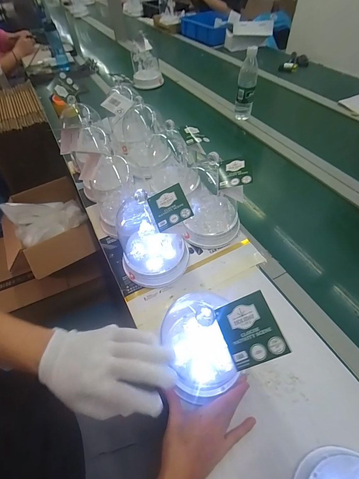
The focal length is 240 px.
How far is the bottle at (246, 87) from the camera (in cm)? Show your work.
Endpoints: (253, 45), (240, 120)
True size ≈ 27.5 cm
Size in the image = √((253 − 240)² + (120 − 45)²) = 76 px
Distance from the camera = focal length × true size ÷ size in the image = 240 × 27.5 ÷ 76 = 86.8 cm
